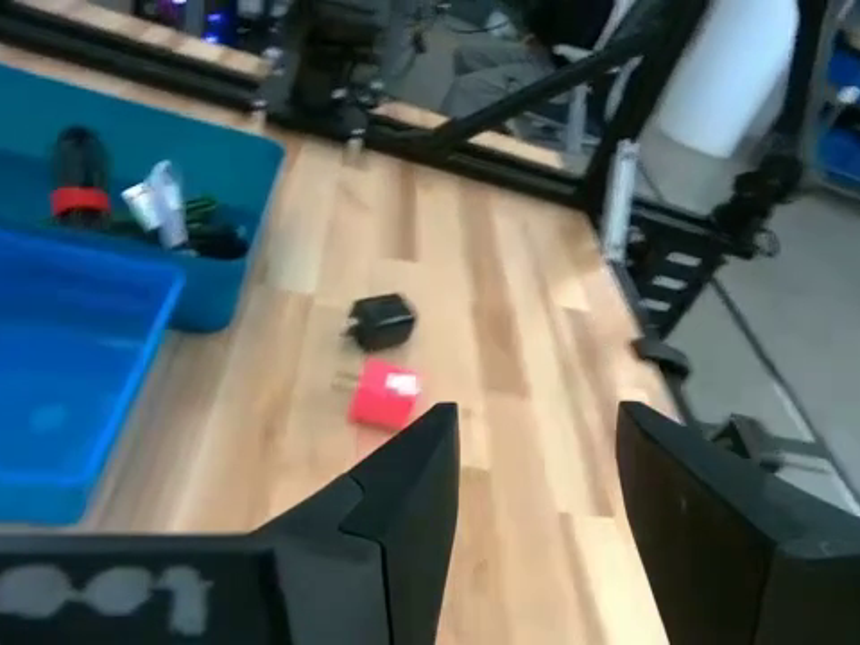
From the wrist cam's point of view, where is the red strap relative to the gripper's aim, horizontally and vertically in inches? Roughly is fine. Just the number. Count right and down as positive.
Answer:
-11, 0
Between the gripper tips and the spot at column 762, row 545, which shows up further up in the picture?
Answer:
the gripper tips
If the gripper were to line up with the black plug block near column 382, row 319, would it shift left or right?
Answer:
left
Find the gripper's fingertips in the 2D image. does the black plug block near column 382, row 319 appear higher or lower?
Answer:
higher
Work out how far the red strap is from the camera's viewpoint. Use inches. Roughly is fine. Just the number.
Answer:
15
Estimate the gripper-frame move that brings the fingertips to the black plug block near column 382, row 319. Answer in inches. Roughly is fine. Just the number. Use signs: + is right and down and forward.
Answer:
-4, 3, 12
